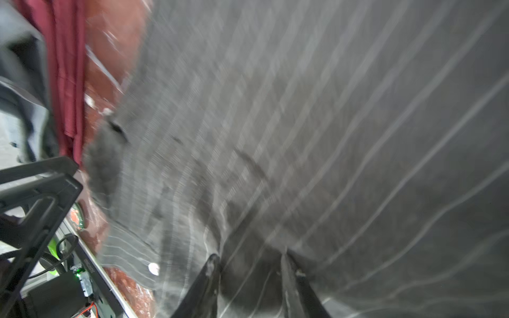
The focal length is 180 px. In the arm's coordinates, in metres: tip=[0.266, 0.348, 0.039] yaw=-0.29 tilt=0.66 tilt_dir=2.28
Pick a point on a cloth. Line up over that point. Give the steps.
Cloth: at (308, 128)
Spot straight below the gripper: (254, 253)
Offset right in the picture ≈ 0.025 m
Offset up in the picture ≈ 0.065 m
Picture right, in the arm's axes = (cos(yaw), sin(yaw)) = (cos(-0.29), sin(-0.29)) = (0.958, -0.286)
Picture up, in the arm's axes = (-sin(yaw), cos(yaw)) = (0.286, 0.958)
Move = offset right * picture right + offset up * picture up = 0.025 * (0.958, -0.286) + 0.065 * (0.286, 0.958) = (0.043, 0.055) m
Target = tip + move = (0.266, 0.348) + (0.043, 0.055) = (0.309, 0.403) m
Distance to move = sqrt(0.043^2 + 0.055^2) = 0.070 m
Already lined up (within 0.02 m)? 0.070 >= 0.02, so no
